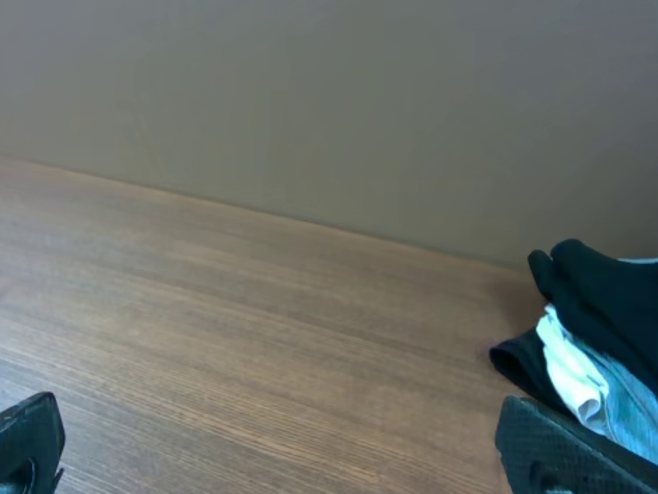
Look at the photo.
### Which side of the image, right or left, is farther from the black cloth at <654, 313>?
Left

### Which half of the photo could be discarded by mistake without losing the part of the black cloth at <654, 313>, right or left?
Left

